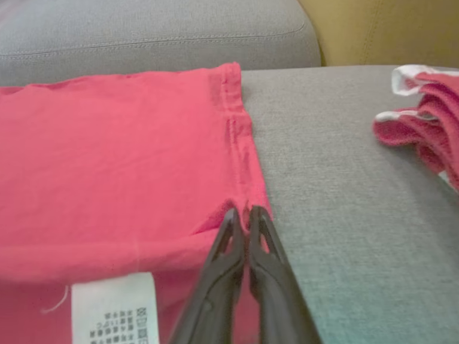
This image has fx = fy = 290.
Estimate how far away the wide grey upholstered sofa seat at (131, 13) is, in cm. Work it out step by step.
True span ~ 48.7 cm
Opposite edges: (8, 22), (298, 3)
Span in the image = sqrt((298 - 8)**2 + (22 - 3)**2) = 291 px
Depth = focal length * true span / span in the image = 290 * 48.7 / 291 = 48.5 cm
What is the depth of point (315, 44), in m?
0.495
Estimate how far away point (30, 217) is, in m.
0.151
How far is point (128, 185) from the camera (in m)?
0.166
